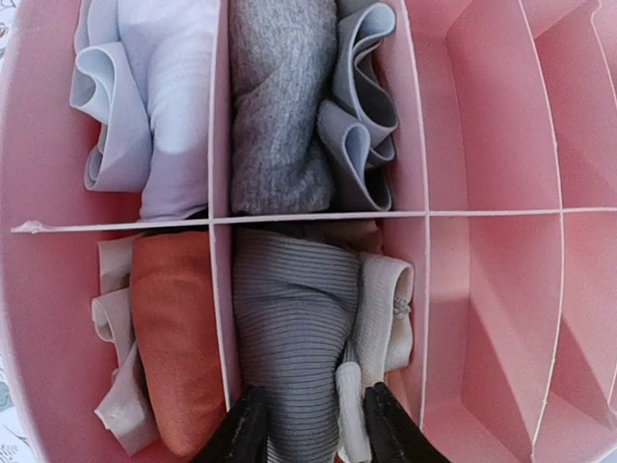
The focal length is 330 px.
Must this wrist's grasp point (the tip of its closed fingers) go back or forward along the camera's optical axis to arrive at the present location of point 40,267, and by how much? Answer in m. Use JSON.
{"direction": "back", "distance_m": 0.017}

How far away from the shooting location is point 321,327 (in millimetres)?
98

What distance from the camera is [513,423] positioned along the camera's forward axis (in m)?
0.12

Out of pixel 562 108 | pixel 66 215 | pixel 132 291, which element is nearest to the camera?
pixel 66 215

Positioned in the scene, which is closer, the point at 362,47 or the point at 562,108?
the point at 362,47

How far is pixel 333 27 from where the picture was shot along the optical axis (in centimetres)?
10.5

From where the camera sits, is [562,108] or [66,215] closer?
[66,215]

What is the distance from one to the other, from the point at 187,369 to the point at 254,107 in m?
0.09

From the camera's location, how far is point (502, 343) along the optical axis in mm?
133

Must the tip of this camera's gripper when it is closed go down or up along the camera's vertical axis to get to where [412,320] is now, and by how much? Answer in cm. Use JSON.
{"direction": "up", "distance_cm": 2.1}

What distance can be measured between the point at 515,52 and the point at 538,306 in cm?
10.7

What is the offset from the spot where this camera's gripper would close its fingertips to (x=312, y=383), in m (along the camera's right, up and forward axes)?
(-0.001, 0.004, 0.001)

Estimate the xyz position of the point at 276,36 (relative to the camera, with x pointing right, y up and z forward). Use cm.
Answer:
(-1.2, 6.6, 9.8)

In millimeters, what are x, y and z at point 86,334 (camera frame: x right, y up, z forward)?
(-81, -38, 96)

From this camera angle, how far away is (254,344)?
0.322 feet

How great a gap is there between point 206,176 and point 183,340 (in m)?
0.06

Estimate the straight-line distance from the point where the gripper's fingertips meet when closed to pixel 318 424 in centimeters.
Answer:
1.1

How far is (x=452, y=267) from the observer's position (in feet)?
0.53

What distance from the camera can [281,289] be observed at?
100mm

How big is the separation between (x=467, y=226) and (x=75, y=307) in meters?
0.18

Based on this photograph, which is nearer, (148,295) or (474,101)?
(148,295)

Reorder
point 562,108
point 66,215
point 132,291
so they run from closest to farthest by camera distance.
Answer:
point 66,215 → point 132,291 → point 562,108

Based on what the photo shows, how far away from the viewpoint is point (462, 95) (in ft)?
0.51

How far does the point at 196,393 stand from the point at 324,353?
1.98 inches

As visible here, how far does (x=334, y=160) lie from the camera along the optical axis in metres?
0.11

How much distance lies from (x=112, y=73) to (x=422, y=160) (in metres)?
0.10

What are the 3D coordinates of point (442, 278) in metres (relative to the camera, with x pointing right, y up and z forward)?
(0.069, -0.026, 0.160)
